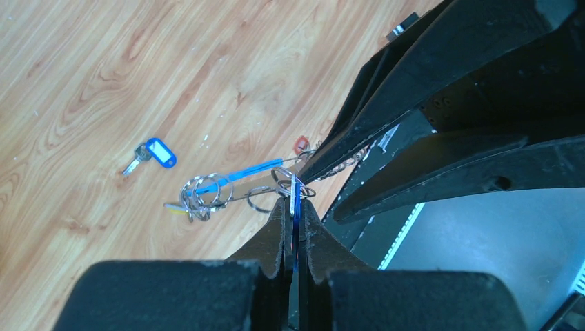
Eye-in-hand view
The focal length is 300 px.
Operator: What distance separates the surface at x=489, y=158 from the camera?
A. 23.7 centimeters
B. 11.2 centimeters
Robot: B. 11.2 centimeters
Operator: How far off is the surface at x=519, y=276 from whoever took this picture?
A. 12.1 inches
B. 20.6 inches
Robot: B. 20.6 inches
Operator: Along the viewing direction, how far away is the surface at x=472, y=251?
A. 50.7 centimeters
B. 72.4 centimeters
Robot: A. 50.7 centimeters
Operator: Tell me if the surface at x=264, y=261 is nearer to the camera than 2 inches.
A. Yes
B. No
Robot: B. No
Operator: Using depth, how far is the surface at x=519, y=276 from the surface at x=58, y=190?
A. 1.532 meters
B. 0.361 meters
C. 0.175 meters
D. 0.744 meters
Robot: D. 0.744 meters
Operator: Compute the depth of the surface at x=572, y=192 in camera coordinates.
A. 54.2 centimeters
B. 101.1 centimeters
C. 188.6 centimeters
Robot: A. 54.2 centimeters
